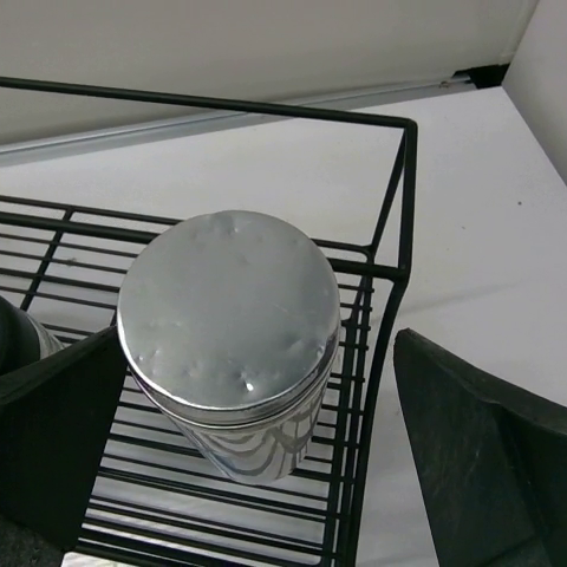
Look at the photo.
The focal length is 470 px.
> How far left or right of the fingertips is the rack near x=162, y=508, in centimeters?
8.1 left
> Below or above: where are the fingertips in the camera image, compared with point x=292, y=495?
above
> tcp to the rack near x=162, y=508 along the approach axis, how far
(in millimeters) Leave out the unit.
11
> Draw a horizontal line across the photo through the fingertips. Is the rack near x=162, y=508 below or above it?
below
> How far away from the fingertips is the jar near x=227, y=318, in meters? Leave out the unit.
0.038
